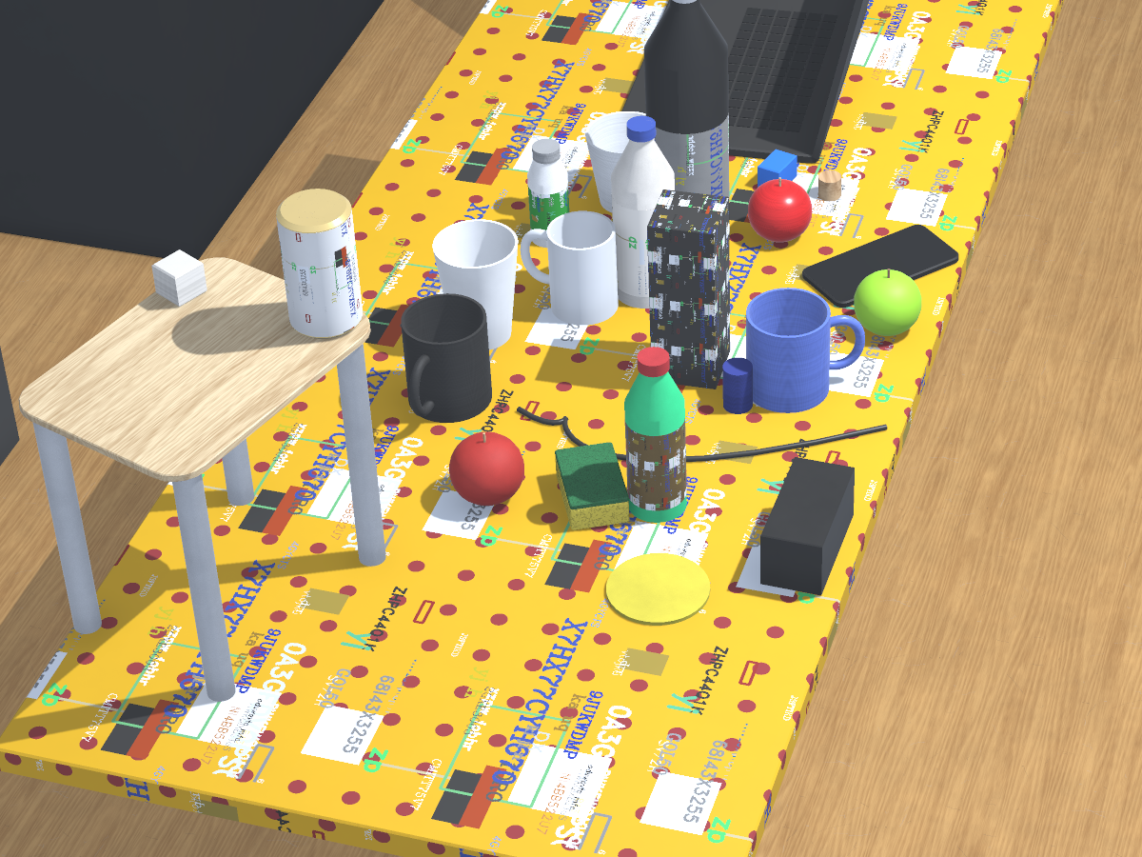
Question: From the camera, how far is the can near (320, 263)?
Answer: 2.50 m

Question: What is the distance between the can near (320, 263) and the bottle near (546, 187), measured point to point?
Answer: 0.62 m

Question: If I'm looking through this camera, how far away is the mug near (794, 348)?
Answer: 2.84 m

